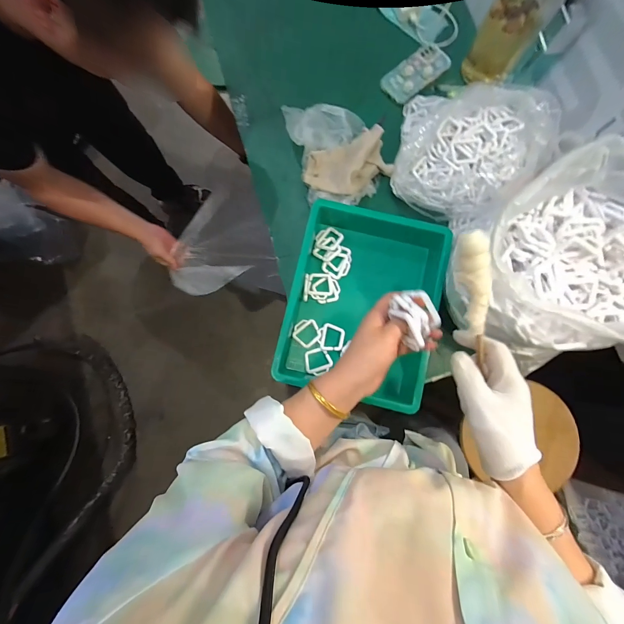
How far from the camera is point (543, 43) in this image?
52.8 centimetres

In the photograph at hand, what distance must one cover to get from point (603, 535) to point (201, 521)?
61.09 inches

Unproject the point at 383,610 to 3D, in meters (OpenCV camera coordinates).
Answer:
(0.037, 0.155, 0.157)

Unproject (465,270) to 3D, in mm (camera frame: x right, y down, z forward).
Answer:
(145, -39, 288)

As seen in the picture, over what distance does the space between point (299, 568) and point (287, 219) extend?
0.600 metres

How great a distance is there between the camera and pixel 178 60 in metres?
0.652

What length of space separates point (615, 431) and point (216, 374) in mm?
1445

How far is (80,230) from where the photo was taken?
58.09 inches

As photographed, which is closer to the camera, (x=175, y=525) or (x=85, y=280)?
(x=175, y=525)

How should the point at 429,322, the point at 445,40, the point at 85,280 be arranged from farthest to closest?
1. the point at 85,280
2. the point at 445,40
3. the point at 429,322

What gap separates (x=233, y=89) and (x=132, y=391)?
1274mm

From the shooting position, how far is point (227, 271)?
77.6 centimetres

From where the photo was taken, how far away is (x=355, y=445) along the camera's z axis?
36.9 cm

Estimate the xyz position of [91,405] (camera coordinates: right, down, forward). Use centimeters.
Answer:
(-96.7, 41.1, 132.4)

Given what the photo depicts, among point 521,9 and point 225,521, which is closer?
point 225,521

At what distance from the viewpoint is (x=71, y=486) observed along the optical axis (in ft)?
4.120

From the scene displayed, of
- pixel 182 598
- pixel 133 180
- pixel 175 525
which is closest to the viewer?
pixel 182 598

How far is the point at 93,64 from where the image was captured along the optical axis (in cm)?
45.0

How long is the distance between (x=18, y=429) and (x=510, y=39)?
1797 millimetres

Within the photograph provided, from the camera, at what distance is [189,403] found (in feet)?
4.717

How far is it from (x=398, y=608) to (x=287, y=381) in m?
0.389

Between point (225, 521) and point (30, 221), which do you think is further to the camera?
point (30, 221)

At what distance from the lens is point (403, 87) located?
0.679 meters
